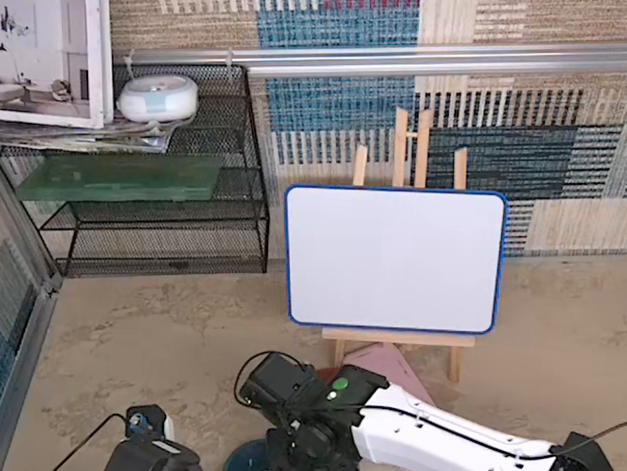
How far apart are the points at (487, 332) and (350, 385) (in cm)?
39.3
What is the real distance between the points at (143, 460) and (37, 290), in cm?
86.4
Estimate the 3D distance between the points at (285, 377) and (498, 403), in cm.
42.4
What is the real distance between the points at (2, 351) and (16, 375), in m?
0.049
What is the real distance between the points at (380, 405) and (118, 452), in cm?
23.9
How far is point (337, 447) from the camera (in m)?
0.680
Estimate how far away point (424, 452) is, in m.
0.622
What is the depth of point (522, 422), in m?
1.030
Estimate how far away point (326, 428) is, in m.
0.662
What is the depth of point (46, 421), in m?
1.045
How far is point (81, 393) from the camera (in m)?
1.070
